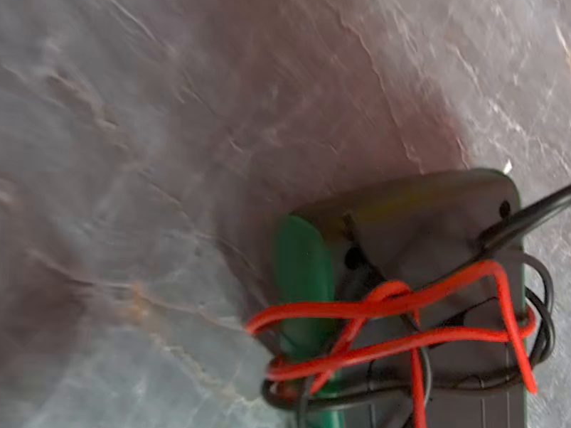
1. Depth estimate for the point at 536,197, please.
Roughly 7.9 inches
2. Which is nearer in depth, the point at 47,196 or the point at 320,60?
The point at 47,196
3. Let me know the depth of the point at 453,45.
Roughly 6.8 inches
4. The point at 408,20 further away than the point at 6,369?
Yes
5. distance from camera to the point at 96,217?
Roughly 4.8 inches
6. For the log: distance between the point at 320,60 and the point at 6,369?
Roughly 4.4 inches
